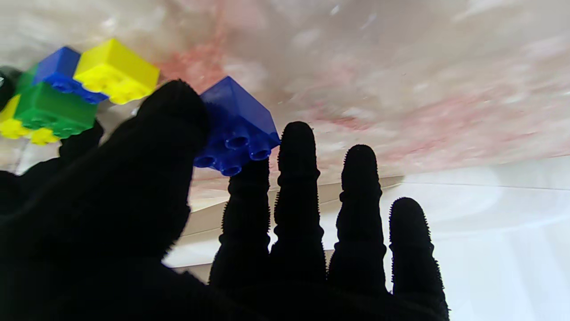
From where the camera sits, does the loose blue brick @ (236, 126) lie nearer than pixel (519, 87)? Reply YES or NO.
YES

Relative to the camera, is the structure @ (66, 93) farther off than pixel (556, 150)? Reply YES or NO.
NO

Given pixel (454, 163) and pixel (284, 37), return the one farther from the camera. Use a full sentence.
When pixel (454, 163) and pixel (284, 37) are compared by camera distance, the farther is pixel (454, 163).

